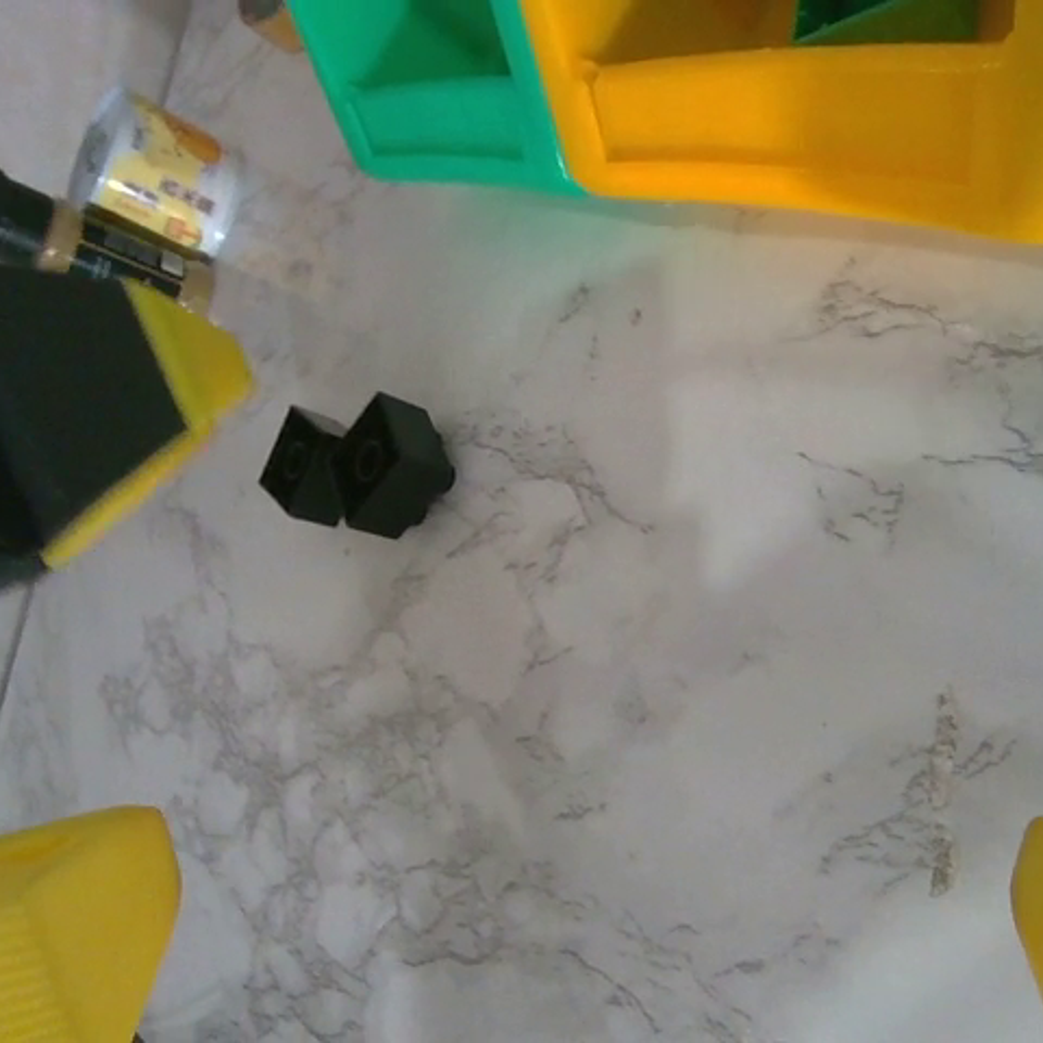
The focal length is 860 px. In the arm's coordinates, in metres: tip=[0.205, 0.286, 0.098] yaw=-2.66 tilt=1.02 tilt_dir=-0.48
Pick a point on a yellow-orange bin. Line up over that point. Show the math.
Yellow-orange bin: pixel (685, 98)
Where the gripper would land: (922, 848)
Error right in the image ≈ -0.007 m
Error up in the image ≈ 0.138 m
Image right, in the arm's axes = (cos(yaw), sin(yaw)) = (cos(-2.66), sin(-2.66)) = (-0.886, -0.463)
Image up, in the arm's axes = (-sin(yaw), cos(yaw)) = (0.463, -0.886)
Move = error right · image right + error up · image up = -0.007 · (-0.886, -0.463) + 0.138 · (0.463, -0.886) = (0.070, -0.119) m
Target = tip + move = (0.205, 0.286) + (0.070, -0.119) = (0.275, 0.167) m
Length of the move = √(0.070² + (-0.119)²) = 0.138 m
Lined up already (within 0.02 m)? 0.138 ≥ 0.02, so no
